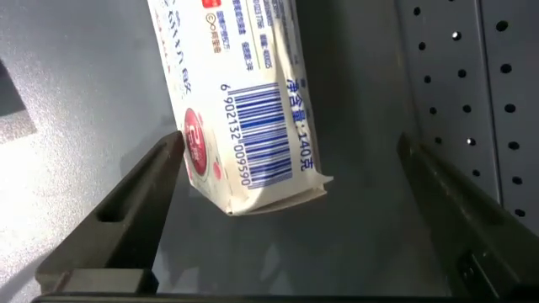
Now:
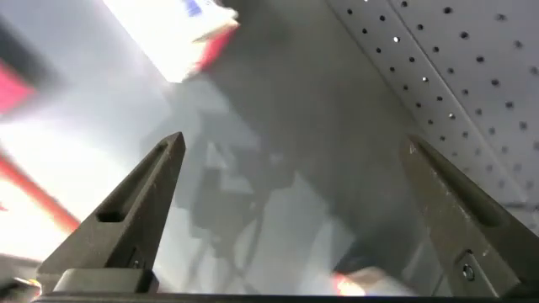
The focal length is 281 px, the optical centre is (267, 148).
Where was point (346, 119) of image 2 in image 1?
[370, 256]
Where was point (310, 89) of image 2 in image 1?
[348, 210]
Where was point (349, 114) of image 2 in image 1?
[377, 249]
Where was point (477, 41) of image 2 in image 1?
out of view
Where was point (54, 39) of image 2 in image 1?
[33, 46]
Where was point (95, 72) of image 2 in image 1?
[78, 118]
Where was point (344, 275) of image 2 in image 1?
out of view
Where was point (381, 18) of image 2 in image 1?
[472, 173]
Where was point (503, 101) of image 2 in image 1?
out of view
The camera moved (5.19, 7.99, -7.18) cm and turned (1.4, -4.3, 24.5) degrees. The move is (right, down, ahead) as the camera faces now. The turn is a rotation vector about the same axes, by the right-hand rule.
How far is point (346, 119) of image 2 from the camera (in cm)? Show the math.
Match in image 1: (370, 256)
Lens distortion: small
Corrected for the turn = (370, 256) rotated by (-1.4, 4.3, -24.5) degrees = (434, 208)
Disparity in y = 208 - 119 = 89 px
Pixels from centre = 208 - 148 = 60 px
Depth = (focal length × move down - pixels from centre × move ahead) / disparity = (281 × 7.99 - 60 × (-7.18)) / 89 = (2245.19 - (-430.8)) / 89 = 2675.99 / 89 = 30.1 cm
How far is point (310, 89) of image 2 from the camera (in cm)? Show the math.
Match in image 1: (348, 210)
Lens distortion: small
Corrected for the turn = (348, 210) rotated by (-1.4, 4.3, -24.5) degrees = (392, 174)
Disparity in y = 174 - 89 = 85 px
Pixels from centre = 174 - 148 = 26 px
Depth = (focal length × move down - pixels from centre × move ahead) / disparity = (281 × 7.99 - 26 × (-7.18)) / 85 = (2245.19 - (-186.68)) / 85 = 2431.87 / 85 = 28.6 cm
